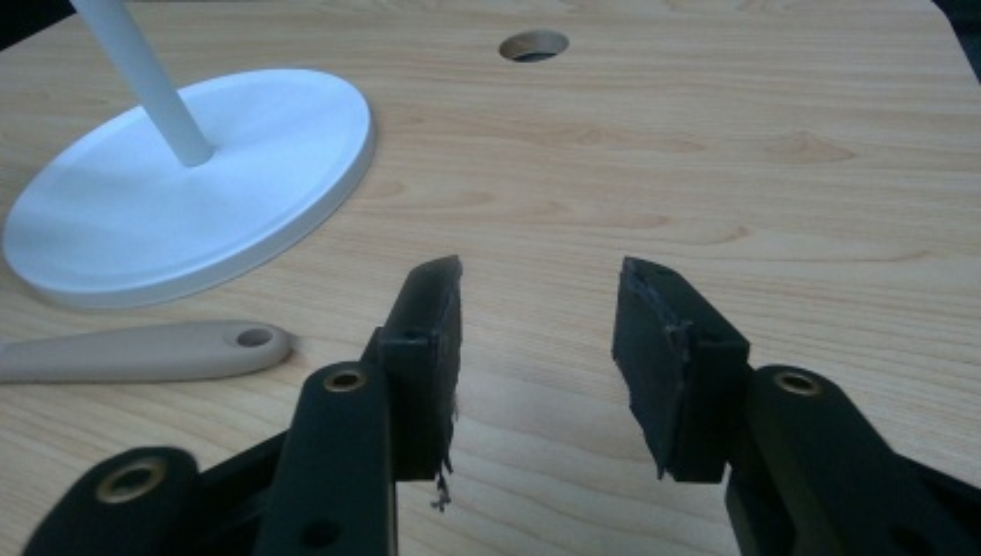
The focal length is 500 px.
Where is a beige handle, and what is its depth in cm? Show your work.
Position in the image: (214, 348)
Edges: (144, 327), (146, 380)
Apparent size = √((146 - 144)² + (380 - 327)²) = 53 px
Actual size ≈ 2.1 cm
Depth = focal length · actual size / apparent size = 500 · 2.1 / 53 = 19.8 cm
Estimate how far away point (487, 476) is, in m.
0.16
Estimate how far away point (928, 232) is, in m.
0.20
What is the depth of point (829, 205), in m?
0.22
